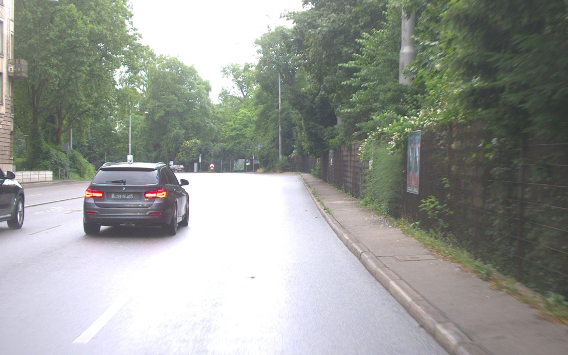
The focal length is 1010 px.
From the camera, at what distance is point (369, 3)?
38067 millimetres

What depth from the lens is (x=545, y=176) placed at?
9742 mm

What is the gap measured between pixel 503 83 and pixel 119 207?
9367 millimetres

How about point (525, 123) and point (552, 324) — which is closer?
point (552, 324)

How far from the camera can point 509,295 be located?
10106 millimetres

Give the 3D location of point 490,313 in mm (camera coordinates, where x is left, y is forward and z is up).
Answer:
(-1885, 9177, -1257)

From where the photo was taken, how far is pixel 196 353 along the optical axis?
8.11 m

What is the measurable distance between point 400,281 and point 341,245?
18.9 feet

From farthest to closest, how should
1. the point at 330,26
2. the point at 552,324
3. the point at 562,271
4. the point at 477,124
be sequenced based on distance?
the point at 330,26
the point at 477,124
the point at 562,271
the point at 552,324

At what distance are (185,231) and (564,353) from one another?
14396 millimetres

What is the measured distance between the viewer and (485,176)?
1336cm

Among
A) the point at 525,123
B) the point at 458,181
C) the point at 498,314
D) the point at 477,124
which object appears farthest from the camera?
the point at 458,181

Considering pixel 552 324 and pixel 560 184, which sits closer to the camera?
pixel 552 324

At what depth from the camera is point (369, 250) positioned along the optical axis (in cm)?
1571

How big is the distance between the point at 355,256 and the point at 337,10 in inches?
996

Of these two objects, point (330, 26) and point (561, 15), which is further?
point (330, 26)

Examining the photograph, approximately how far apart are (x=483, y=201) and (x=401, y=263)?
137cm

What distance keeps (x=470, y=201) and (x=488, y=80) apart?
3.33m

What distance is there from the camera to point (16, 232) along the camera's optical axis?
20.2 metres

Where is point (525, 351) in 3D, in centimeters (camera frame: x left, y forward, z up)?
(-180, 748, -130)

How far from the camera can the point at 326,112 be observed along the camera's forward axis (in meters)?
56.0

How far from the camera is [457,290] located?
10.8 metres

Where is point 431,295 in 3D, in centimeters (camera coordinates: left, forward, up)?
(-155, 1050, -125)
